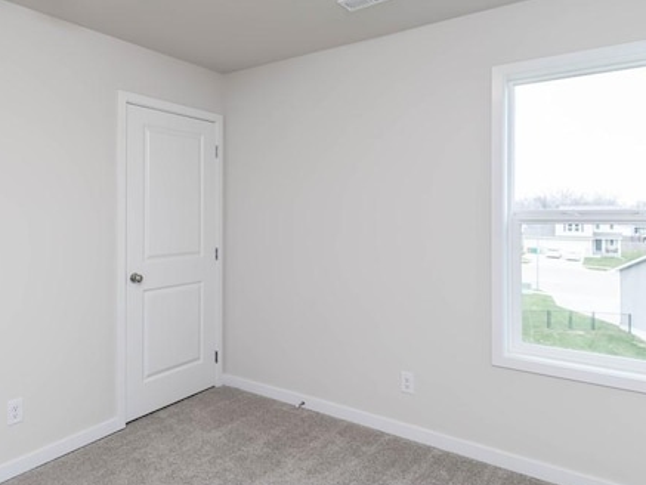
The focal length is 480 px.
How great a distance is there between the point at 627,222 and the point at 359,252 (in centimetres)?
147

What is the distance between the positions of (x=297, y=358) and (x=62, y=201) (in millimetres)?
1863

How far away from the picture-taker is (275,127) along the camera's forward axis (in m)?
3.54

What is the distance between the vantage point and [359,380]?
3.20m

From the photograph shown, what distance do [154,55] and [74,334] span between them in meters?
1.89

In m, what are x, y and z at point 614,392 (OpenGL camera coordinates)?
(1.40, -0.72, -2.39)

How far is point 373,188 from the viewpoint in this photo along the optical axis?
310cm

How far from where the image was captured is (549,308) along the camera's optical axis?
265 centimetres

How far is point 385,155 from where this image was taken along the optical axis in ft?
9.99

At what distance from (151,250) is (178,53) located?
1.36 meters

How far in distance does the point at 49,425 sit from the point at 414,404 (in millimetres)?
2129

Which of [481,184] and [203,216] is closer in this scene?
[481,184]

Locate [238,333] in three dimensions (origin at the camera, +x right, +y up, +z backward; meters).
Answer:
(-0.67, -0.72, -3.80)

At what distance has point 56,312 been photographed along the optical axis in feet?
8.91

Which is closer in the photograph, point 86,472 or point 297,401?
point 86,472

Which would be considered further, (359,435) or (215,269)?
(215,269)

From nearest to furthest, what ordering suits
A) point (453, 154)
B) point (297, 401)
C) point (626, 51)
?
point (626, 51) < point (453, 154) < point (297, 401)

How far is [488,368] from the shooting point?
2.72m

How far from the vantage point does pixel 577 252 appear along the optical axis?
8.39ft

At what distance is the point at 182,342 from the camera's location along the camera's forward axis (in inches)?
139

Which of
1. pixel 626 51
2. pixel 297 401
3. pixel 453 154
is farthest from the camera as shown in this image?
pixel 297 401

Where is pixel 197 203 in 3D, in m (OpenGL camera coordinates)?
(-0.95, 0.30, -3.61)

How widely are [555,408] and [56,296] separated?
278 centimetres
